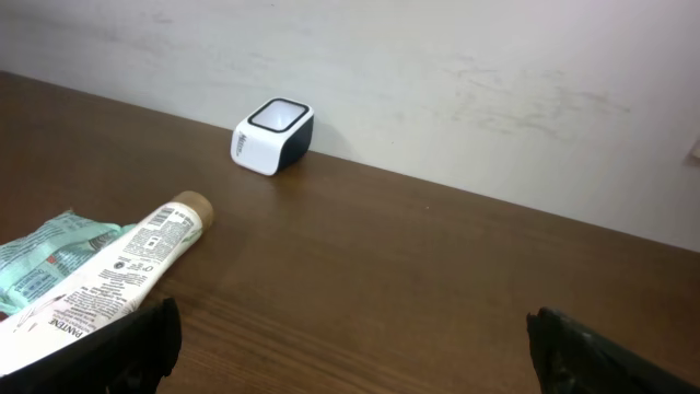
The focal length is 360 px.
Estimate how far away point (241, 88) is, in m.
0.656
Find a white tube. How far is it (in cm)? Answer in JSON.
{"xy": [103, 291], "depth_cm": 26.6}
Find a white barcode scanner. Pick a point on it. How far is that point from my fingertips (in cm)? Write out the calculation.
Where the fingertips would meet: at (346, 326), depth: about 9.5 cm
White barcode scanner: at (270, 142), depth: about 52.5 cm
Forward = object depth - fingertip depth = 52.5 - 9.5 = 43.0 cm
Right of the fingertips: about -11.2 cm
Down from the fingertips: about -11.3 cm
Total distance = sqrt(forward^2 + right^2 + down^2) = sqrt(43.0^2 + (-11.2)^2 + (-11.3)^2) = 45.8 cm
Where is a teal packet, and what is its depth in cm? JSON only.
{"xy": [42, 256], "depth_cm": 27.0}
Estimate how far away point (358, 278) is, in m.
0.376
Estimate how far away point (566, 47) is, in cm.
49.4
